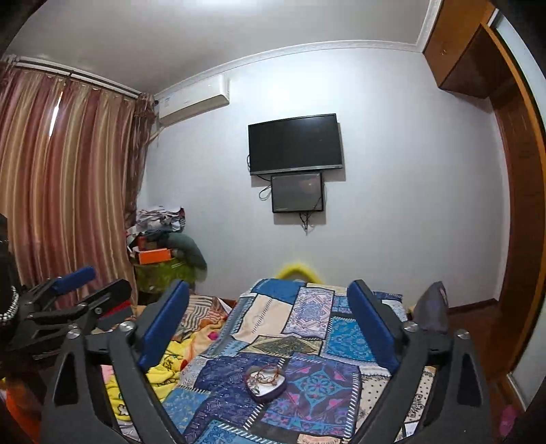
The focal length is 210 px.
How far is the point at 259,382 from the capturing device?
398 millimetres

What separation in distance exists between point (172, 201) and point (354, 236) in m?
1.773

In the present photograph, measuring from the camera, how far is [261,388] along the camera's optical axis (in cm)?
37.5

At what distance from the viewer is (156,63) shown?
1.430 metres

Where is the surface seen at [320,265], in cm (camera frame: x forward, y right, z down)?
(162.5, 43.3, 31.4)

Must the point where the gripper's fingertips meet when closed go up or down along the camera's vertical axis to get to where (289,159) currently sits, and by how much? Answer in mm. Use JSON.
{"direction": "up", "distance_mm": 544}

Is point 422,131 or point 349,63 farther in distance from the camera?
point 349,63

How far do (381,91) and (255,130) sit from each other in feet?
3.786

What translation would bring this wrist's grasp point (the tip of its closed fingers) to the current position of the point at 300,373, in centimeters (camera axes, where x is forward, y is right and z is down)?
(30.2, 8.6, 33.2)

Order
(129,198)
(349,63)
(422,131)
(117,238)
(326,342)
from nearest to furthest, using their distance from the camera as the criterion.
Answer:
(326,342) → (422,131) → (349,63) → (117,238) → (129,198)

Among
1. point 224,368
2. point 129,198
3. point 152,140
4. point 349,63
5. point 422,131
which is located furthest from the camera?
point 152,140

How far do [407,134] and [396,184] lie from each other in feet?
1.447

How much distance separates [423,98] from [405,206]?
100.1 centimetres

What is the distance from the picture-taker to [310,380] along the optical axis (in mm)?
401

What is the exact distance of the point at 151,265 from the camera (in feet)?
5.232

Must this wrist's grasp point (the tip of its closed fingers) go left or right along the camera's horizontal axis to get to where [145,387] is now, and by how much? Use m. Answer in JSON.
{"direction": "left", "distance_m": 0.044}

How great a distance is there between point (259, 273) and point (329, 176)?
39.00 inches

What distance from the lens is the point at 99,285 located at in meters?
1.429

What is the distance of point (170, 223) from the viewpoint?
1797 millimetres

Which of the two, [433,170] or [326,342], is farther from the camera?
[433,170]

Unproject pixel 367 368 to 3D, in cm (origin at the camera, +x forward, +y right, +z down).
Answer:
(45.3, 28.9, 40.7)

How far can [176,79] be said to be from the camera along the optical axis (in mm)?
1809

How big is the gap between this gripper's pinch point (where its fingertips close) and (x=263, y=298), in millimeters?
828

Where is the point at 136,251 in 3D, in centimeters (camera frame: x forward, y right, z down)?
(163.6, -116.8, 22.7)

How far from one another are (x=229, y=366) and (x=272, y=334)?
0.936 feet

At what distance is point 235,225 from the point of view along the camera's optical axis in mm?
1836

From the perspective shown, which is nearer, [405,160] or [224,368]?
[224,368]
